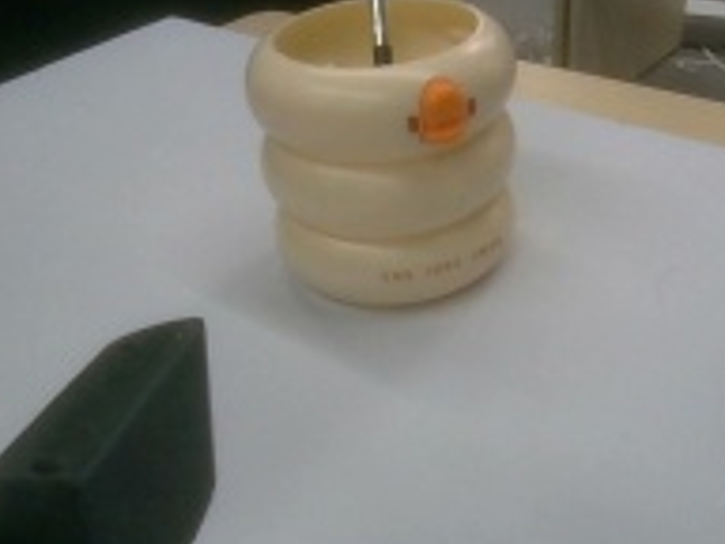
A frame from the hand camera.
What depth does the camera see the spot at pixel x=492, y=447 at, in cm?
27.2 cm
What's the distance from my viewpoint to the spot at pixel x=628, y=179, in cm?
40.3 cm
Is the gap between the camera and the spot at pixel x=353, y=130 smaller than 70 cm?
yep
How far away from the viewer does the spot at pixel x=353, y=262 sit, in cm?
32.3 cm
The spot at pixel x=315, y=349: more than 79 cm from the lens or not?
nope
